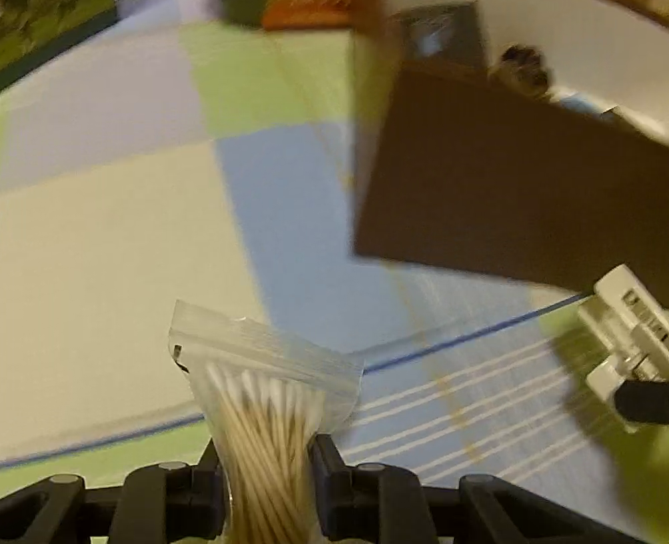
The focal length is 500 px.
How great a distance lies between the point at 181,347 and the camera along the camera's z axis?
142mm

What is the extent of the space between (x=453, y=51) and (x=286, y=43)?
0.168 metres

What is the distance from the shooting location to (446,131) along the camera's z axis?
193mm

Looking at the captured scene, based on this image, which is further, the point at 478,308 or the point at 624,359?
the point at 478,308

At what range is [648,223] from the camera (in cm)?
22.1

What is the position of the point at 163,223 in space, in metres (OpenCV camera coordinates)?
(-0.092, -0.028, 0.259)

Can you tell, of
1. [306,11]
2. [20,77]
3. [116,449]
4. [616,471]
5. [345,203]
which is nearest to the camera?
[116,449]

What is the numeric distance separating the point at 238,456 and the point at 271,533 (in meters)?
0.023

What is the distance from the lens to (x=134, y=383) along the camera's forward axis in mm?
204

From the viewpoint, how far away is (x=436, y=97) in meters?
0.180

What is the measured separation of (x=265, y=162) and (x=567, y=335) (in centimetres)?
20.4

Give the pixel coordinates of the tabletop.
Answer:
[97, 247]

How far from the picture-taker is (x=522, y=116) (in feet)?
0.597

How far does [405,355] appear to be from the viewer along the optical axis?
234mm

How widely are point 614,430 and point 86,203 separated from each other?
320 mm

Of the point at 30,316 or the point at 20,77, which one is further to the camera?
the point at 20,77

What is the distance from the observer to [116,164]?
28.1 centimetres

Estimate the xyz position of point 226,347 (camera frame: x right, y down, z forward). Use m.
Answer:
(-0.033, 0.023, 0.148)
